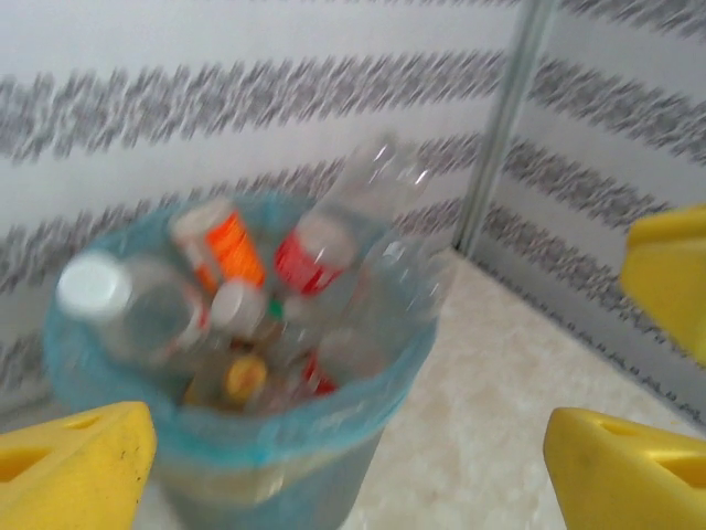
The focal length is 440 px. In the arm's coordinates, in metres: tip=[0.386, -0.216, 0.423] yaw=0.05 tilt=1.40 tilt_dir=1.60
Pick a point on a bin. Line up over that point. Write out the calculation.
Bin: pixel (288, 469)
Spot straight below the gripper: below the picture
Offset right in the picture: about -0.013 m
Offset up in the picture: about 0.076 m
Picture right, in the arm's axes = (cos(yaw), sin(yaw)) = (cos(0.05), sin(0.05)) = (0.999, 0.050)
Picture up, in the arm's axes = (-sin(yaw), cos(yaw)) = (-0.050, 0.999)
Move = offset right * picture right + offset up * picture up = -0.013 * (0.999, 0.050) + 0.076 * (-0.050, 0.999) = (-0.017, 0.075) m
New position = tip + move = (0.386, -0.216) + (-0.017, 0.075) = (0.369, -0.141) m
Length of the move = sqrt((-0.017)^2 + 0.075^2) = 0.077 m
Lined up to begin with (within 0.02 m)? 0.077 >= 0.02, so no
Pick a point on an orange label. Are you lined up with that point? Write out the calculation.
Orange label: pixel (228, 242)
Spot straight below the gripper: below the picture
Offset right in the picture: about -0.085 m
Offset up in the picture: about 0.256 m
Picture right, in the arm's axes = (cos(yaw), sin(yaw)) = (cos(0.05), sin(0.05)) = (0.999, 0.050)
Picture up, in the arm's axes = (-sin(yaw), cos(yaw)) = (-0.050, 0.999)
Move = offset right * picture right + offset up * picture up = -0.085 * (0.999, 0.050) + 0.256 * (-0.050, 0.999) = (-0.098, 0.251) m
New position = tip + move = (0.386, -0.216) + (-0.098, 0.251) = (0.288, 0.035) m
Length of the move = sqrt((-0.098)^2 + 0.251^2) = 0.269 m
Lined up (within 0.02 m)? 0.269 >= 0.02, so no
